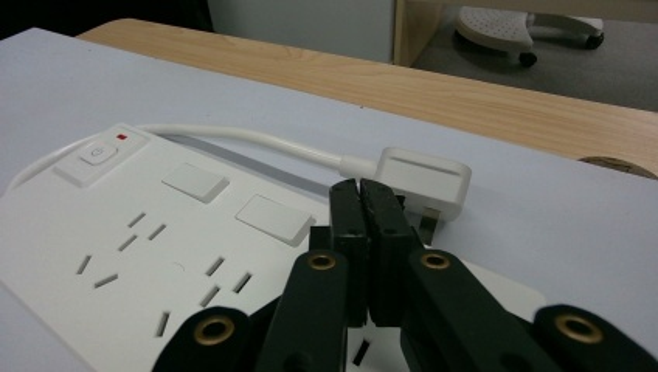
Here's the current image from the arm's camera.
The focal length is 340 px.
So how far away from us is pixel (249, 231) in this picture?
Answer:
~12.5 centimetres
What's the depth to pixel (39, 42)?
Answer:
~34.5 centimetres
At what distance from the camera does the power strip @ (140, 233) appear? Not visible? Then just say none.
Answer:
~12.9 centimetres
